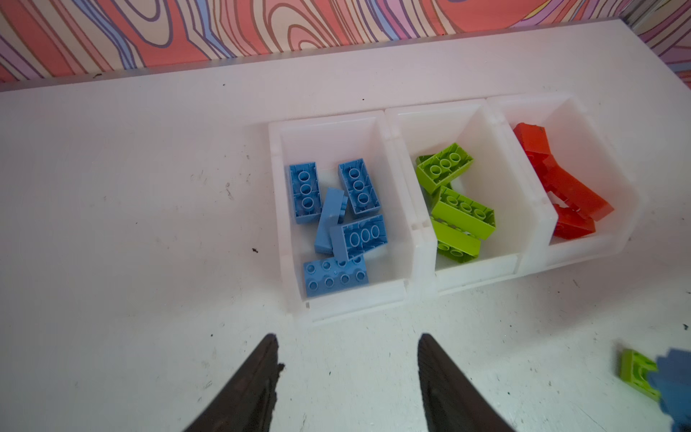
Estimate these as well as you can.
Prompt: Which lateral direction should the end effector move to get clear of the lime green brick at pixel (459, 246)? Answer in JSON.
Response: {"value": "left"}

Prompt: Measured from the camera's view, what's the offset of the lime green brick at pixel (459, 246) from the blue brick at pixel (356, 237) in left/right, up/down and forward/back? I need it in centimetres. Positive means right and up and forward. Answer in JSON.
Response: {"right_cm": 10.8, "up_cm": -1.0, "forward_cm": 1.3}

